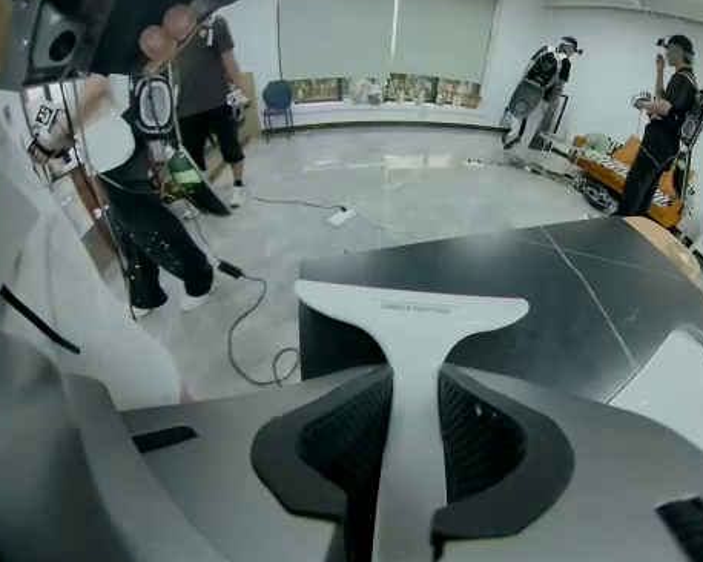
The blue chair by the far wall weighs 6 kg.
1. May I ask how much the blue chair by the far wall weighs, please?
It weighs 6 kg.
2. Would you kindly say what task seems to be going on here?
The gripper seems to be holding a white T-shaped tool over a dark surface, perhaps to wipe or clean it.
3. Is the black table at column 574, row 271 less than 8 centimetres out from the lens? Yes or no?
No.
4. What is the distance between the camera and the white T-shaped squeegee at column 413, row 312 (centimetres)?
12.3
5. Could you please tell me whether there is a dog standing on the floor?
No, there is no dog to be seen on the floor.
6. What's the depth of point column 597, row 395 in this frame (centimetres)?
8.8
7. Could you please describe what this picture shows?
A gripper with dark, textured fingers holds a white T-shaped tool near a dark table, in a bright room with a shiny pale floor where several people in dark clothing are standing, some wearing equipment.
